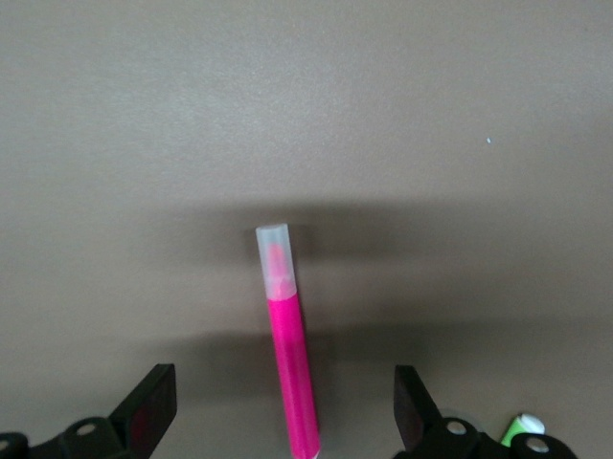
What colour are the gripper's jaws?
The gripper's jaws are black.
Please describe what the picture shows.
The picture shows a bright pink marker with a translucent cap lying on a plain greyish surface between two black gripper jaws, with a small green and white object partly visible at the lower right.
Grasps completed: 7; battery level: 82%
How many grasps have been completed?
Seven grasps have been completed.
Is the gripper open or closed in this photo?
The gripper is open.
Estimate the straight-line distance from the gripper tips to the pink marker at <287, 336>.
About 1.1 inches
